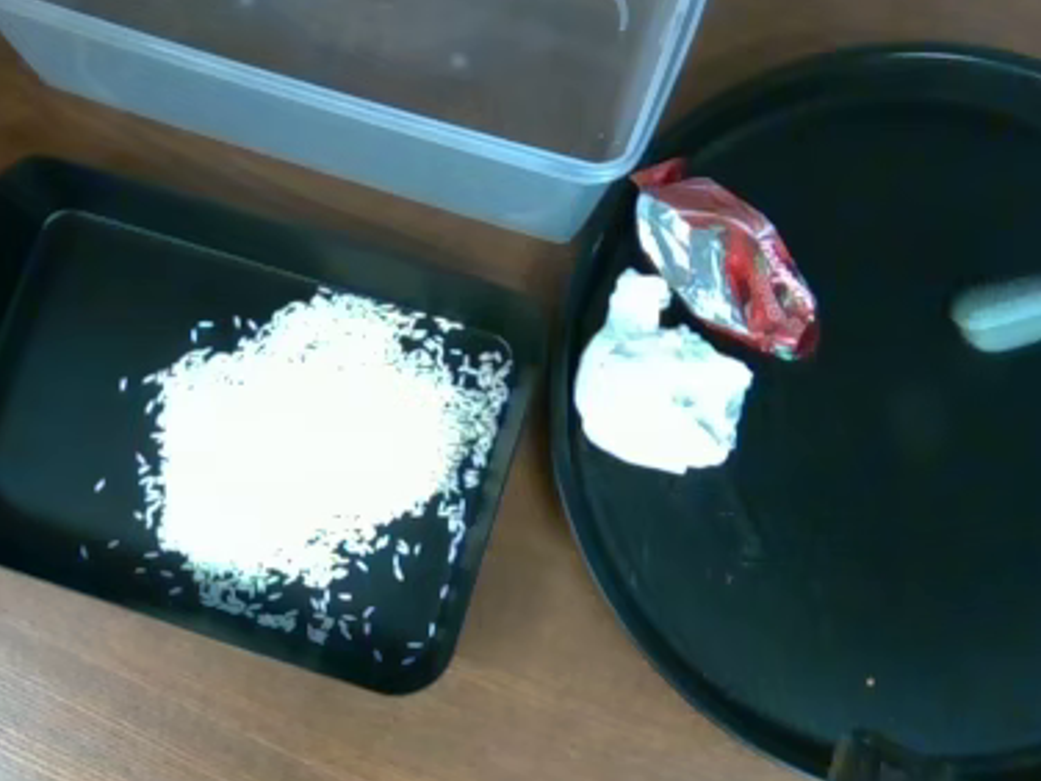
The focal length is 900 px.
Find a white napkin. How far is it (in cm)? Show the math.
Pixel: (660, 391)
Endpoints: (591, 345), (740, 417)
Size in the image = sqrt((740 - 591)^2 + (417 - 345)^2) = 165 px
True size: about 7.6 cm
Distance from the camera = focal length * true size / size in the image = 900 * 7.6 / 165 = 41.5 cm
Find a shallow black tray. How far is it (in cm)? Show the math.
Pixel: (106, 258)
Endpoints: (147, 612), (270, 224)
Size in the image = sqrt((270 - 147)^2 + (612 - 224)^2) = 407 px
True size: about 19.4 cm
Distance from the camera = focal length * true size / size in the image = 900 * 19.4 / 407 = 42.9 cm
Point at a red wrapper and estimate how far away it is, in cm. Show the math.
Pixel: (715, 245)
Endpoints: (653, 171), (802, 357)
Size in the image = sqrt((802 - 653)^2 + (357 - 171)^2) = 238 px
True size: about 11.3 cm
Distance from the camera = focal length * true size / size in the image = 900 * 11.3 / 238 = 42.7 cm
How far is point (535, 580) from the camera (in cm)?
41.9
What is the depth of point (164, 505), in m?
0.428
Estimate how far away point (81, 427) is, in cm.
43.6
